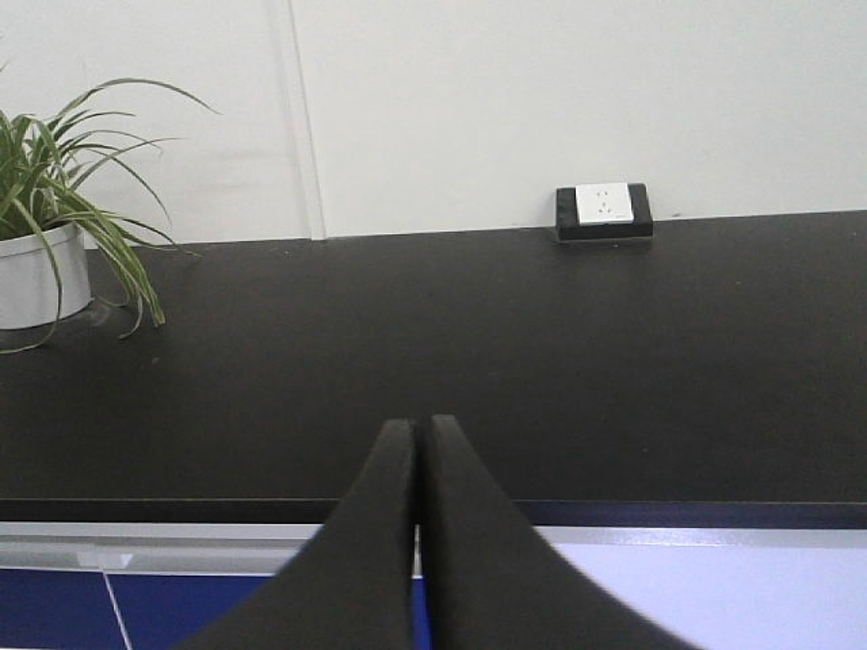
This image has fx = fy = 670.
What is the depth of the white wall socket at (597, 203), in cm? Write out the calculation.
Actual size ≈ 8.5 cm
Endpoints: (577, 205), (630, 202)
Size in pixels = √((630 − 577)² + (205 − 202)²) = 53 px
Depth = focal length × actual size / size in pixels = 670 × 8.5 / 53 = 107.5 cm
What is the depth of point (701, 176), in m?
1.124
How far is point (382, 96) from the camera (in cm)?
113.0
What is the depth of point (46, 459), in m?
0.621
